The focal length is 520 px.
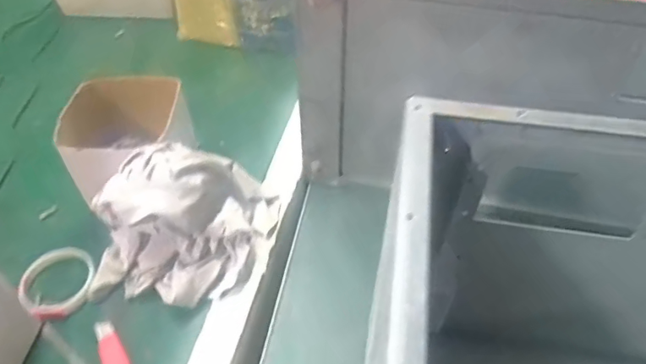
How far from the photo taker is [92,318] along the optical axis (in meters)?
0.587

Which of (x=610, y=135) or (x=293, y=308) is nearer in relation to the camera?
(x=610, y=135)

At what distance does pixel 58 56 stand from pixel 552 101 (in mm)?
840

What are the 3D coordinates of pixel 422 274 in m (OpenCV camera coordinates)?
(0.049, 0.046, 0.259)

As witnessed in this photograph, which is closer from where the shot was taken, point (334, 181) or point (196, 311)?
point (196, 311)

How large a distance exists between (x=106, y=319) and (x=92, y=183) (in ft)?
0.534

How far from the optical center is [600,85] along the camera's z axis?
0.538 meters

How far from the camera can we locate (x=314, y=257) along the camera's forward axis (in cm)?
64.4

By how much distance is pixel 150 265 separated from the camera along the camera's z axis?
600 millimetres

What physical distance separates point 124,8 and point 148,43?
7.9cm

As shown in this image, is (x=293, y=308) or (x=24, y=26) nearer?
(x=293, y=308)

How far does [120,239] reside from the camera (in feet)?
2.029

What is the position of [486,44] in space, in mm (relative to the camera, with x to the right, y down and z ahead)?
(170, -143, 542)

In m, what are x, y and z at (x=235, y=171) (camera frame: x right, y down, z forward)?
(-0.112, -0.014, 0.666)

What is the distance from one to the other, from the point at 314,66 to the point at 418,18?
12.3 cm

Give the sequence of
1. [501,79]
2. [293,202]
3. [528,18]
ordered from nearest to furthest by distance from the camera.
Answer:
1. [528,18]
2. [501,79]
3. [293,202]

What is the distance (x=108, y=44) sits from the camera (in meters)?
0.990

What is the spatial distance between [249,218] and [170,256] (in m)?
0.108

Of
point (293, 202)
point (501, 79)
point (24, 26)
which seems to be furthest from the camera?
point (24, 26)

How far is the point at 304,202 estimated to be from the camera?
686mm

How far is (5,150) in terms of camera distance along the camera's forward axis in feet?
2.628

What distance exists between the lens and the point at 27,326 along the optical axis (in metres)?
0.554

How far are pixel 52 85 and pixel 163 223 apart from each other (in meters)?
0.498
